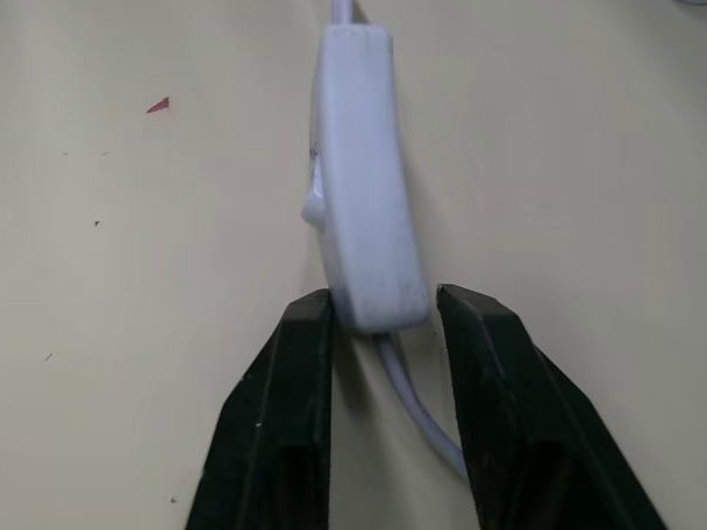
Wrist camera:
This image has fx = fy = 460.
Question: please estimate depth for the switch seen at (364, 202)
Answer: The depth is 0.082 metres.

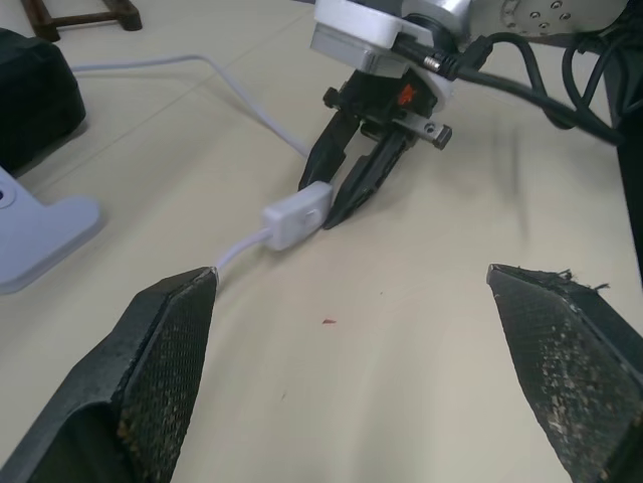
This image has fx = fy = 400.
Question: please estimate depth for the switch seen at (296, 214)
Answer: The depth is 0.233 metres.

